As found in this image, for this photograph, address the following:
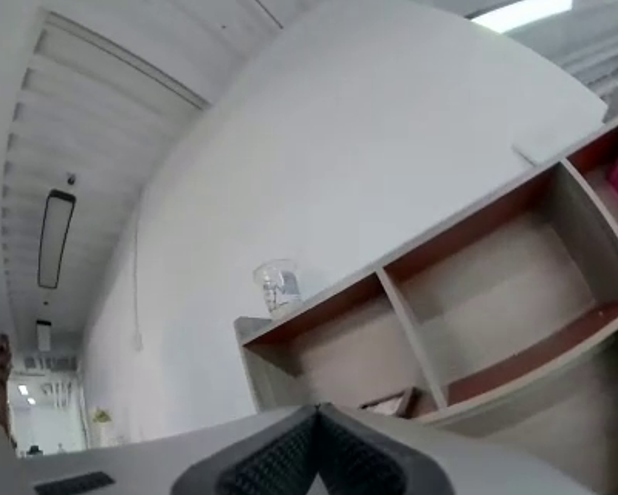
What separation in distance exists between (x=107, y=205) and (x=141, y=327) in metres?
1.313

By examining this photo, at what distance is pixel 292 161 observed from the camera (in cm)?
70.2

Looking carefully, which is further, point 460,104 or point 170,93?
point 170,93

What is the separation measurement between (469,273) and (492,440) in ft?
0.943

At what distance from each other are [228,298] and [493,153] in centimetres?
76.4

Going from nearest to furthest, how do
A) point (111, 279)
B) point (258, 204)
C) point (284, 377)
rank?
point (284, 377), point (258, 204), point (111, 279)

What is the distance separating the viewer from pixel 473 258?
0.353 meters

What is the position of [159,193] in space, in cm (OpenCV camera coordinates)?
(-97.7, -38.5, 140.9)

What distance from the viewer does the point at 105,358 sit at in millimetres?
1489

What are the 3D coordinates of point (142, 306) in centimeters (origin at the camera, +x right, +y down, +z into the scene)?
(-92.5, 29.0, 110.4)

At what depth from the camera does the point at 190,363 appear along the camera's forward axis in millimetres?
721

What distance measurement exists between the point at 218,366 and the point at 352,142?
2.451 ft

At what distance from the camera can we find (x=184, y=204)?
1.084 meters

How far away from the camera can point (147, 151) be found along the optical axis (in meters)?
1.541

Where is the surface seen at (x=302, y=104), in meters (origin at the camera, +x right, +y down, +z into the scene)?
(-0.022, -0.498, 0.772)

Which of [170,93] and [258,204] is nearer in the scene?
[258,204]

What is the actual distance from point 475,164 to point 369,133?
26.9cm

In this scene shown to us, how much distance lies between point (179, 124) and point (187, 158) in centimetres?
47.4

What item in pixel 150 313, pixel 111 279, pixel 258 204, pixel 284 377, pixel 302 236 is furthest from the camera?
pixel 111 279

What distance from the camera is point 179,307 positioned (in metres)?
0.851

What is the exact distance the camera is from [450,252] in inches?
14.10

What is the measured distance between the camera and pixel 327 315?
0.437 m

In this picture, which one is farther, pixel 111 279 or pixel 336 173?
pixel 111 279
